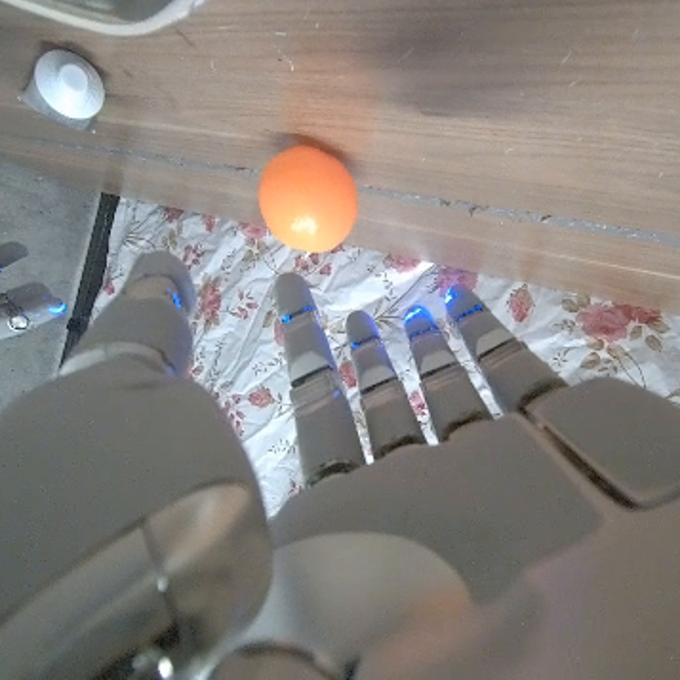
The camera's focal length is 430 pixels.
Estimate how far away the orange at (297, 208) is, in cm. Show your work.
True span ≈ 7.0 cm
Edges: (273, 233), (342, 165)
Apparent span = √((342 − 273)² + (233 − 165)²) = 97 px
Depth = focal length × true span ÷ apparent span = 430 × 7.0 ÷ 97 = 31.0 cm
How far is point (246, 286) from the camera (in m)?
0.747
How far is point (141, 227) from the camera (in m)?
0.849
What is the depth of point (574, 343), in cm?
55.3
